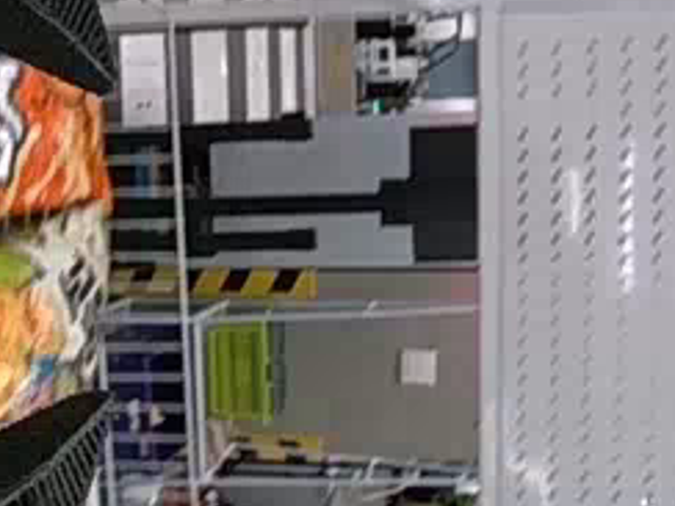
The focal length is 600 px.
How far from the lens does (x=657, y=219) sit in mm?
446

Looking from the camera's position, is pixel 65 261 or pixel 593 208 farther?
pixel 593 208

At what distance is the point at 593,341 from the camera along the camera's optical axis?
462 mm

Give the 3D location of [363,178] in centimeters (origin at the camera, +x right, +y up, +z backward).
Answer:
(9.3, 26.1, -208.8)

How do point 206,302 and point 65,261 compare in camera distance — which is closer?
point 65,261

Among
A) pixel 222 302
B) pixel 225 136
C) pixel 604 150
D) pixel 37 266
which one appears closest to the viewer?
pixel 37 266

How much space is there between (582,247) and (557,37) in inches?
6.29

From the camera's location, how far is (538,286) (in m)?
0.463

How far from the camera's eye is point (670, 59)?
43.0 centimetres

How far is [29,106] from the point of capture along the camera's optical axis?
1.194 feet

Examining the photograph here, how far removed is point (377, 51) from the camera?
9357 mm

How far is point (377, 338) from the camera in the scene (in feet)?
7.155

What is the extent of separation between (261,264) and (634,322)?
6.189ft

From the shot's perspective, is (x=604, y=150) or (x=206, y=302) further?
(x=206, y=302)

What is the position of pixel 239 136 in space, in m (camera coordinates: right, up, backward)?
(-0.276, 0.328, -1.693)

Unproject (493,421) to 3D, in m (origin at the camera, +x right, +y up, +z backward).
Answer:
(0.125, -0.135, -0.478)

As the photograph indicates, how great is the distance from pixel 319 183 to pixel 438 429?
98.5 centimetres

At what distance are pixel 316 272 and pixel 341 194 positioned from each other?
0.861 meters

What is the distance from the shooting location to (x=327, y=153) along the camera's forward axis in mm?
2094

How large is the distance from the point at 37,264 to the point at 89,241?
0.066 meters

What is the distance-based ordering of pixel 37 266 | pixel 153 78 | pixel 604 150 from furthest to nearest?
pixel 153 78 > pixel 604 150 > pixel 37 266

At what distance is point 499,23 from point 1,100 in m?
0.341

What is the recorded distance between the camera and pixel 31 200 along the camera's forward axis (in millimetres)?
381
